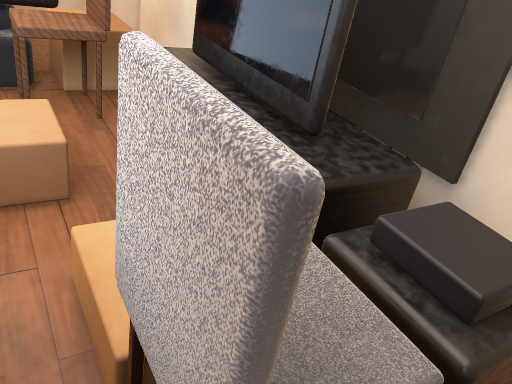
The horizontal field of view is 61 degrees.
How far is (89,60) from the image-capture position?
114.23 inches

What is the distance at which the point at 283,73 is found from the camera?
1.472 meters

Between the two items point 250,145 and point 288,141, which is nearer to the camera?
point 250,145

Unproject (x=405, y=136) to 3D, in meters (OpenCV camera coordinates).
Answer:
(0.601, -0.223, 1.754)

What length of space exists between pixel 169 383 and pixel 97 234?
84.6 centimetres

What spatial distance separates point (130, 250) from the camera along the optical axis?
0.717 metres

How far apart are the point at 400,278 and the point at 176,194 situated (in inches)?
26.03

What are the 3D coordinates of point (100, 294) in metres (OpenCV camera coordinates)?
(-0.412, 0.272, 1.155)

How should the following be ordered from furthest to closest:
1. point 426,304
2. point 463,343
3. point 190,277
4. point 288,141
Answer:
point 288,141 > point 426,304 > point 463,343 > point 190,277

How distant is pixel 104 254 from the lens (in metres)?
1.292

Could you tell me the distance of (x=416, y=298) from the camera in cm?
92.9

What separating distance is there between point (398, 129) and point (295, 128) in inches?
19.94

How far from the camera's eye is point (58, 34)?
7.515ft

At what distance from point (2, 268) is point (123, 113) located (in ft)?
3.655

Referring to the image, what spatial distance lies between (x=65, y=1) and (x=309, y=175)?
4.450 meters

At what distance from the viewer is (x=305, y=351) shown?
2.475 feet

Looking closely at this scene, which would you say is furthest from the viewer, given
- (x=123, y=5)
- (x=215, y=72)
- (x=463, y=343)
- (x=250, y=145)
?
(x=123, y=5)

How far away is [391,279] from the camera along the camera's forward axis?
970 mm

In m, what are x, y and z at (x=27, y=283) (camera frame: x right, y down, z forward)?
(-0.751, 0.301, 1.432)

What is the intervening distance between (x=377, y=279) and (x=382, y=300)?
1.88 inches

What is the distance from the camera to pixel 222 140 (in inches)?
15.39

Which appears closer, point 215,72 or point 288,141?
point 288,141

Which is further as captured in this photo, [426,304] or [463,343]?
[426,304]
